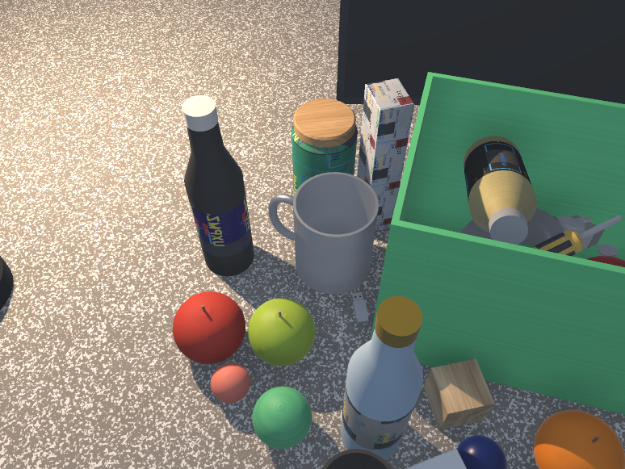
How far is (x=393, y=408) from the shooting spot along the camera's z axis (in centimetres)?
41.8

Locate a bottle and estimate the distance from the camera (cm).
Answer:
(499, 189), 47.4 cm

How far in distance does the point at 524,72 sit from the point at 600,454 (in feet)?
1.388

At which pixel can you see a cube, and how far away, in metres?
(458, 394), 0.521 metres

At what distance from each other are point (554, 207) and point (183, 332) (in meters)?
0.431

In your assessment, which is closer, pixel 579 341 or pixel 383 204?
pixel 579 341

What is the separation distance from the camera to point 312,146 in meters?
0.617

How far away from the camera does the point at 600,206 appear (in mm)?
607

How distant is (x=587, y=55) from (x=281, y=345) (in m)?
0.478

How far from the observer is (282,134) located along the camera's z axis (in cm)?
81.1

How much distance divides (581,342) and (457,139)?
239 millimetres

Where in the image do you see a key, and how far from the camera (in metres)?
[573,222], 0.516 metres

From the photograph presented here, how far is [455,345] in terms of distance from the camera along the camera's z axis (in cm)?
54.0

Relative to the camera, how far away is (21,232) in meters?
0.699

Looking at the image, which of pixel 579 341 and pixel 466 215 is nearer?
pixel 579 341

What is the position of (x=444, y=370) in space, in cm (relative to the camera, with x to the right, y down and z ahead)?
(12.8, 13.3, 53.6)

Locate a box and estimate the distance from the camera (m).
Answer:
[384, 143], 0.580 m

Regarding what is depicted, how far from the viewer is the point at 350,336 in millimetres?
610

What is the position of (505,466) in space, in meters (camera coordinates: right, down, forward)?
(0.173, 0.207, 0.493)

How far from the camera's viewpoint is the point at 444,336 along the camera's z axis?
53.2 centimetres

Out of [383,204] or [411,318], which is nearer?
[411,318]
